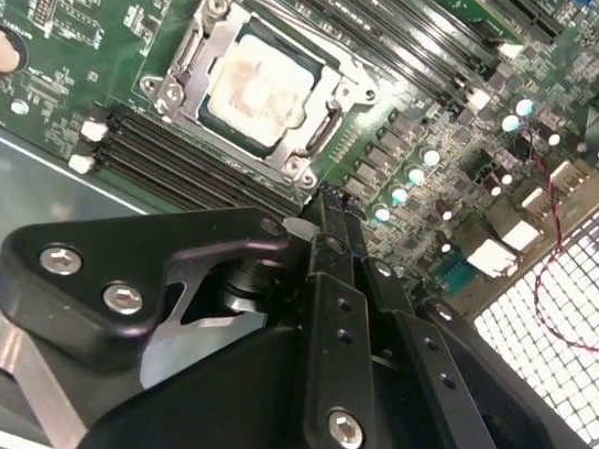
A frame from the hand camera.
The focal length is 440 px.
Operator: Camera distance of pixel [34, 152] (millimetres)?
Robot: 233 millimetres or so.
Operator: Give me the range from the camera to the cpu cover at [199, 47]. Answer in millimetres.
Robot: Approximately 203 millimetres.
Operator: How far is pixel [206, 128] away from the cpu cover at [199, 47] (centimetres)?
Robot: Somewhere around 4 centimetres.
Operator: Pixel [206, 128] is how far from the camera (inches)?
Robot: 9 inches, roughly.
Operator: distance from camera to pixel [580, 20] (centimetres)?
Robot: Its depth is about 20 centimetres.
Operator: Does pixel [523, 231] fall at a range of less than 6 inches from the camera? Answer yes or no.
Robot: No
